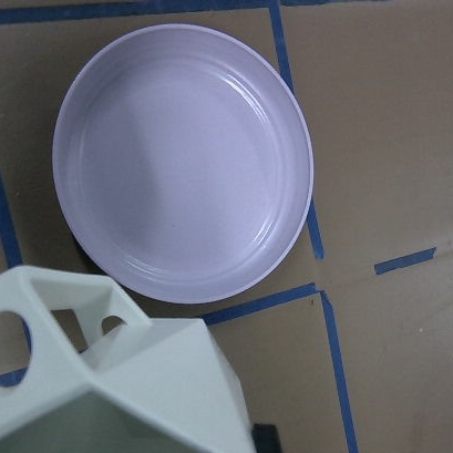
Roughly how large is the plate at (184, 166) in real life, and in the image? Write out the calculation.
Real size ≈ 20.1 cm
Edge pixels: (183, 24), (183, 302)
Size in pixels = 302 - 24 = 278 px
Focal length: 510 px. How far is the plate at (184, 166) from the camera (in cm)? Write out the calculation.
Distance from the camera = focal length · real size / size in pixels = 510 · 20.1 / 278 = 36.9 cm
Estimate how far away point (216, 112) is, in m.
0.399
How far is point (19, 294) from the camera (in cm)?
17.4
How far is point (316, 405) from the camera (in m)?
0.453
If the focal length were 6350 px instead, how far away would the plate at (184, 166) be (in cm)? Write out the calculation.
Distance from the camera = focal length · real size / size in pixels = 6350 · 20.1 / 278 = 459.1 cm
